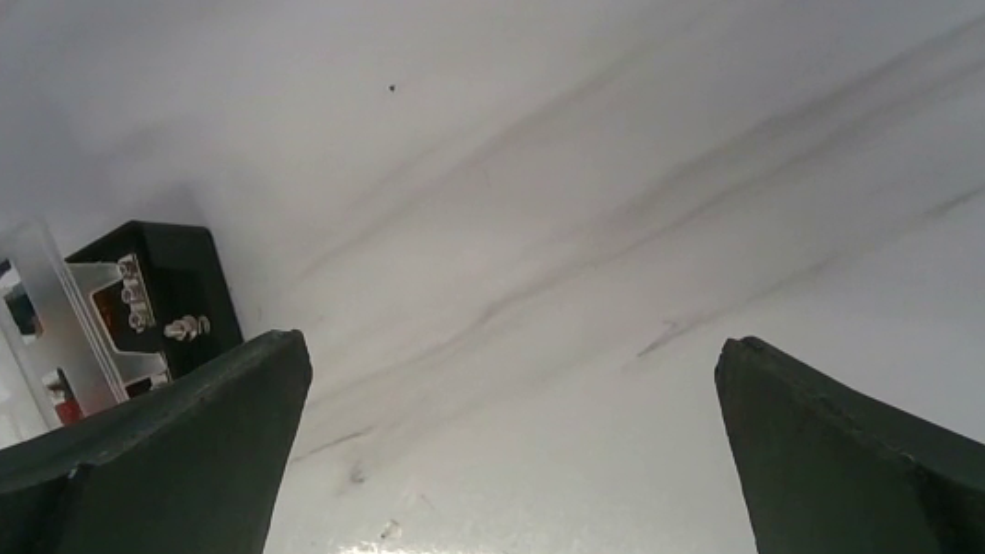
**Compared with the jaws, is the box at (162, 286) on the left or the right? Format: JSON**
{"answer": "left"}

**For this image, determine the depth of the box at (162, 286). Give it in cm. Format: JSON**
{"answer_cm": 27.1}

